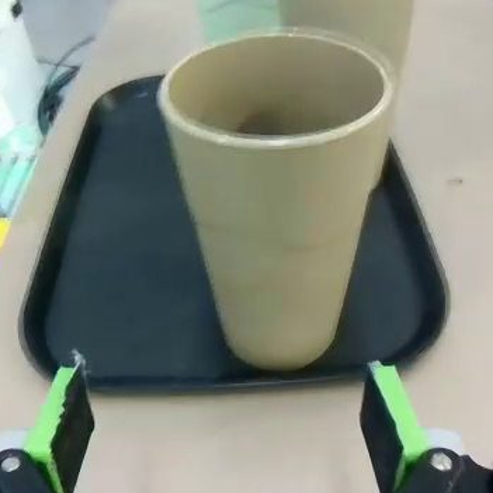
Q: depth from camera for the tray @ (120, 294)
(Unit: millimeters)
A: around 324 mm
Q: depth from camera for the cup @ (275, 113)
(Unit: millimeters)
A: around 232 mm
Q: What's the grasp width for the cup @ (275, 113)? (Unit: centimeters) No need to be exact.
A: around 7 cm
